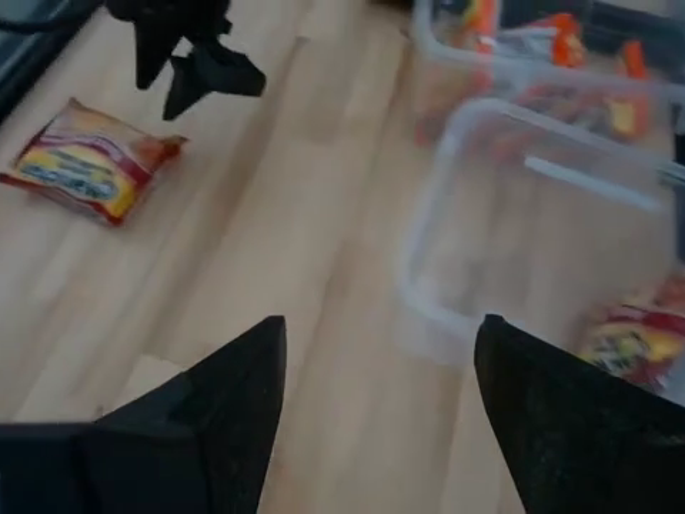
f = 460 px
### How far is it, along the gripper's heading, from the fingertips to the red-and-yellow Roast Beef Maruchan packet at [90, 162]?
approximately 13.4 inches

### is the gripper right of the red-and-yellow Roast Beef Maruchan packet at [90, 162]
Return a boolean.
true

